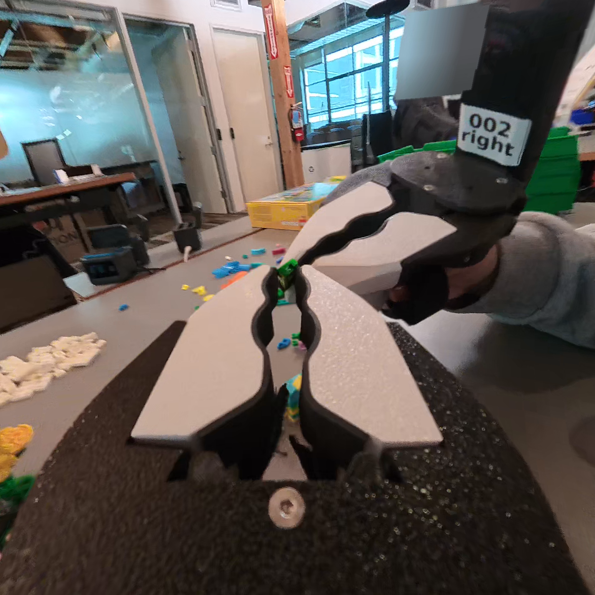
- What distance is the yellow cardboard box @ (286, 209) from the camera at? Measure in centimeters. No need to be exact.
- 68 cm
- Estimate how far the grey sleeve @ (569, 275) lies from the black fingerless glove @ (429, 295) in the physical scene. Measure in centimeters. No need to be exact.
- 14 cm
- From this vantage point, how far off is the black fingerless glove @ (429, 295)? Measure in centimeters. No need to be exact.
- 17 cm
